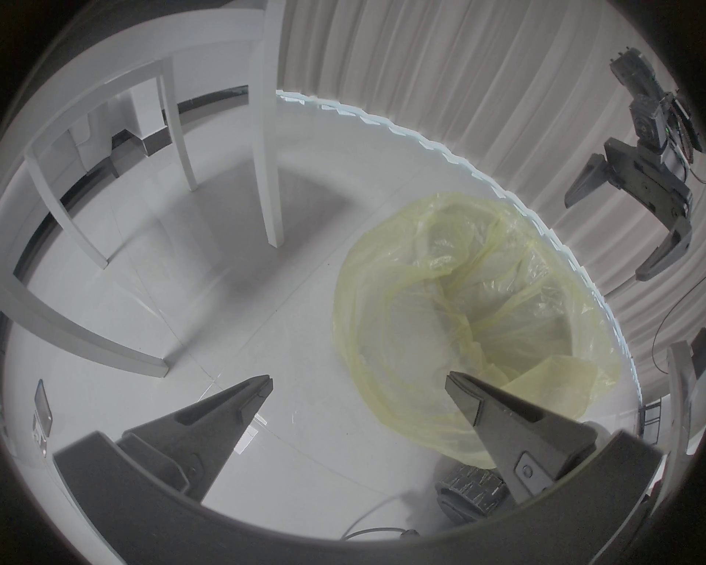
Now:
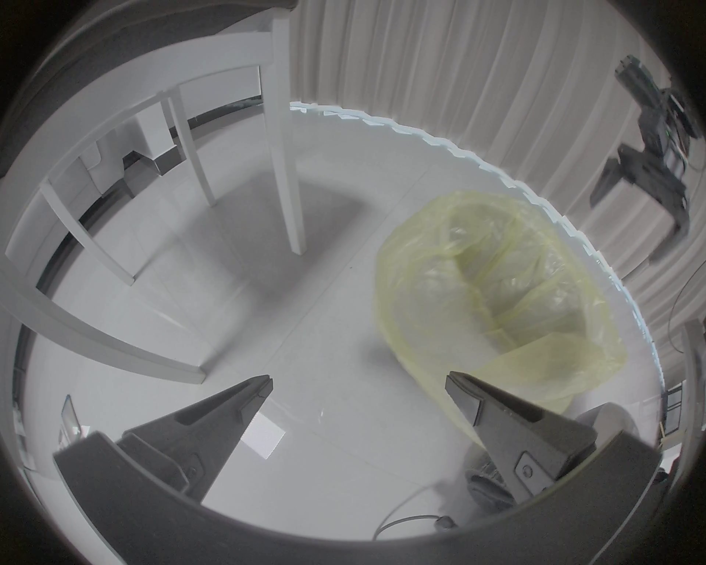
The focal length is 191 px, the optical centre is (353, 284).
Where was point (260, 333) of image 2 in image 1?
[228, 327]
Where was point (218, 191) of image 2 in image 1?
[201, 175]
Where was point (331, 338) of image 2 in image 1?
[301, 337]
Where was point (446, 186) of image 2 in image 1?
[436, 190]
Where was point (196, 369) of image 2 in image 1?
[159, 362]
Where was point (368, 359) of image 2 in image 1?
[339, 362]
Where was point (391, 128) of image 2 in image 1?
[388, 128]
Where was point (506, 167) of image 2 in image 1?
[499, 177]
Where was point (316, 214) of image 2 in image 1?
[299, 206]
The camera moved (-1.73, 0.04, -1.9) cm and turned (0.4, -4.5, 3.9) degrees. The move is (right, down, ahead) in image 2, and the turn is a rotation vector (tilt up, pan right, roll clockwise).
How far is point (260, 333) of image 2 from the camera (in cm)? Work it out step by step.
Match in image 1: (228, 327)
Lens distortion: too large to triangulate
Depth by eye: about 32.5 cm
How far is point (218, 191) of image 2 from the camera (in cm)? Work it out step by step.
Match in image 1: (201, 175)
Lens distortion: too large to triangulate
Depth by eye: about 52.5 cm
